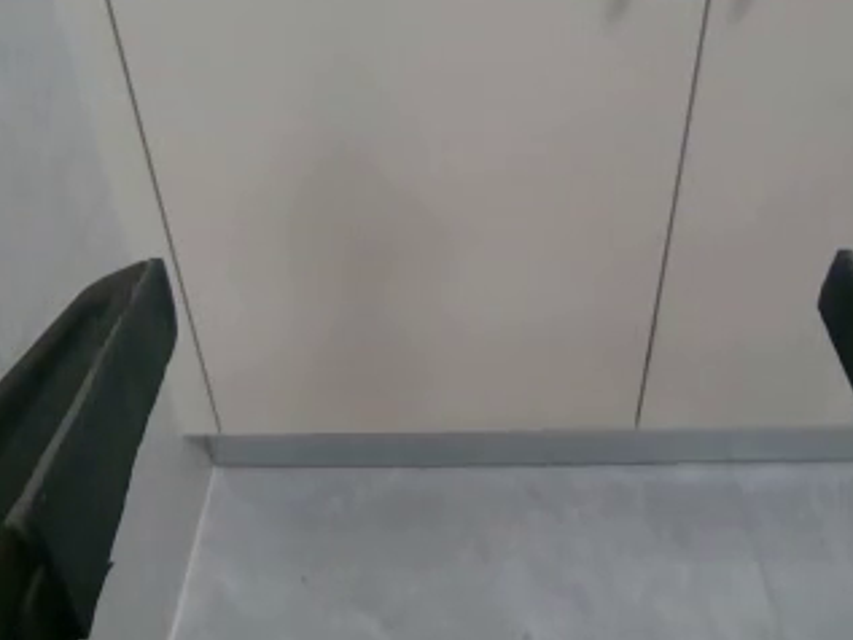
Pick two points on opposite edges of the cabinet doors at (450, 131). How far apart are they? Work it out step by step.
Actual span: about 39.6 cm
Edge pixels: (146, 131), (682, 131)
Span in pixels = 682 - 146 = 536 px
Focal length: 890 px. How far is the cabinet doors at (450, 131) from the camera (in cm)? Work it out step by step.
Depth = focal length * actual span / span in pixels = 890 * 39.6 / 536 = 65.8 cm
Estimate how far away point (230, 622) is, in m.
0.82
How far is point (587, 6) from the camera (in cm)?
59.3
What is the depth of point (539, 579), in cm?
85.2
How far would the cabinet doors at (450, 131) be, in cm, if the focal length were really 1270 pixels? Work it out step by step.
Depth = focal length * actual span / span in pixels = 1270 * 39.6 / 536 = 93.8 cm
